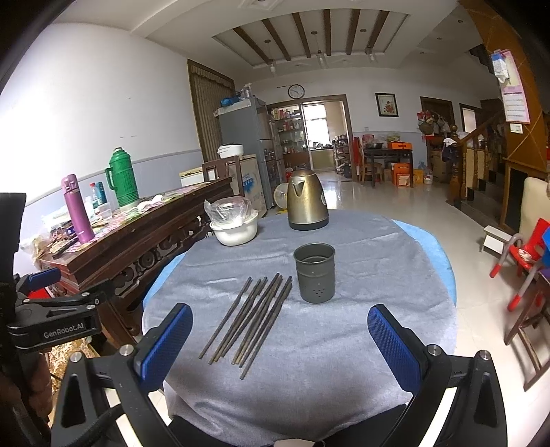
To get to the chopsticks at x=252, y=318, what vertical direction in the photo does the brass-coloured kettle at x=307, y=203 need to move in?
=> Down
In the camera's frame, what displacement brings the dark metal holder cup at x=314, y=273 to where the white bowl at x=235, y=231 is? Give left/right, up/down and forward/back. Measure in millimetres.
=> Left 215 millimetres, up 96 millimetres, forward 328 millimetres
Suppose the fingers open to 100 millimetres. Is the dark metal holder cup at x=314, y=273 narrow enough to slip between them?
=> Yes
